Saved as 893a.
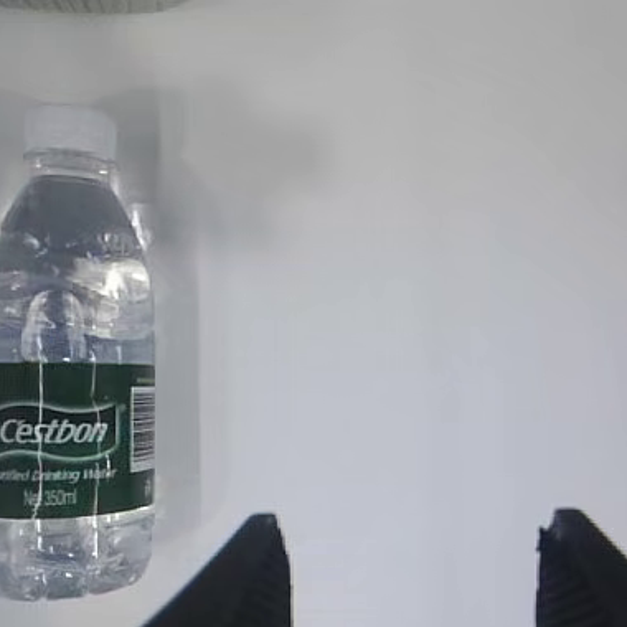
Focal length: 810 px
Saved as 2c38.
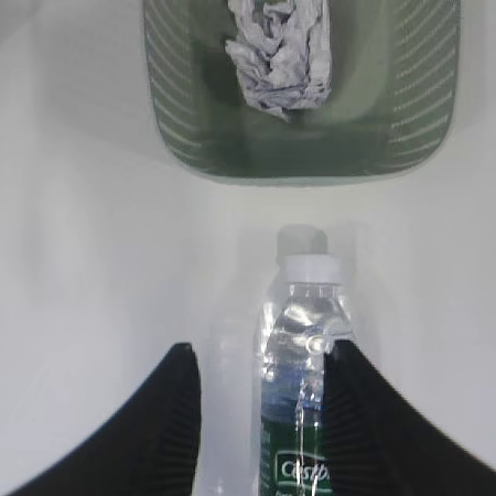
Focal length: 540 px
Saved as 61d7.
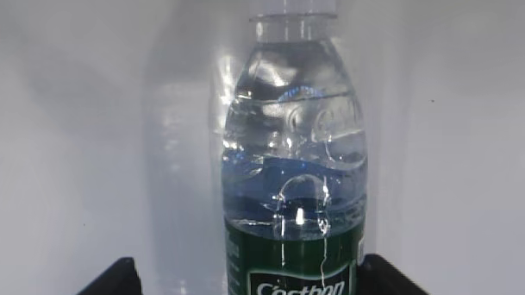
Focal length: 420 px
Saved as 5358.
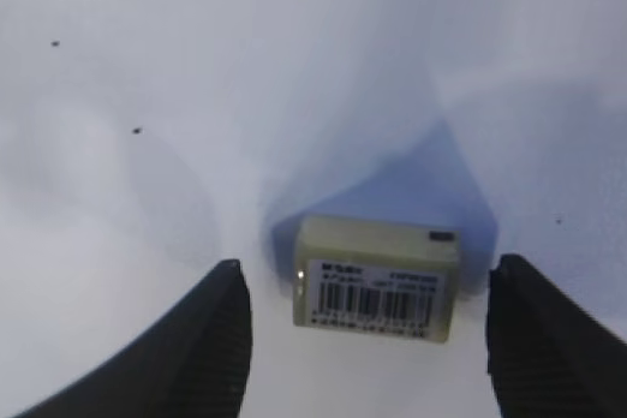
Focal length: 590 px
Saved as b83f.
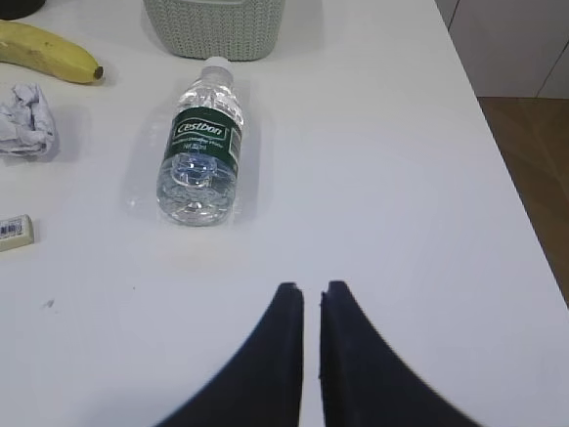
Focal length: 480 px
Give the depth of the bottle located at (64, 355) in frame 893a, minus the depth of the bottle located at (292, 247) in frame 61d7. 12.4 cm
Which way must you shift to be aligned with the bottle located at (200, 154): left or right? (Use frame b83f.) left
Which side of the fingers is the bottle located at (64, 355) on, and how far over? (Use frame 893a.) 11.8 cm left
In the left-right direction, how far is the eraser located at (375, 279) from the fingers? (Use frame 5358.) 0.2 cm right
